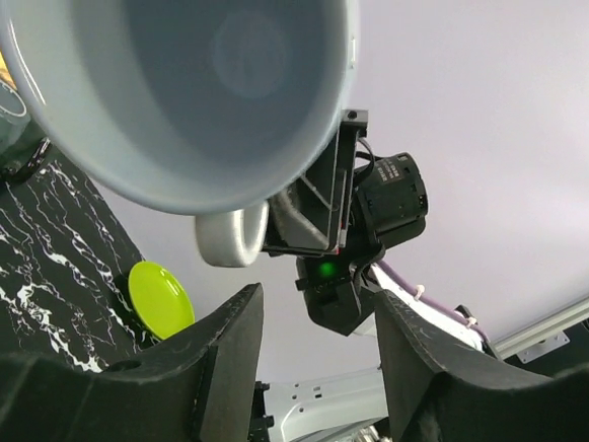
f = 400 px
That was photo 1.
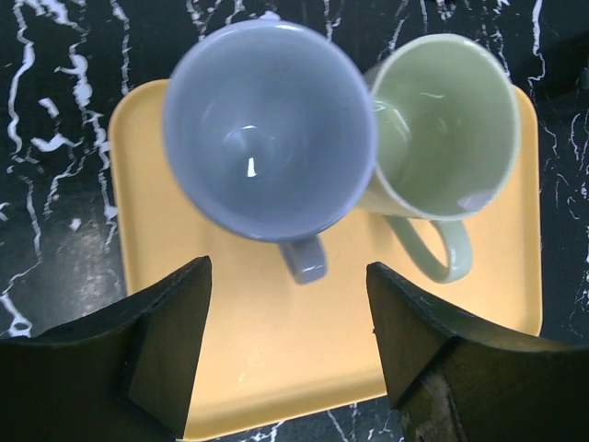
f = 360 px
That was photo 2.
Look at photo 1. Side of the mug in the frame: left.
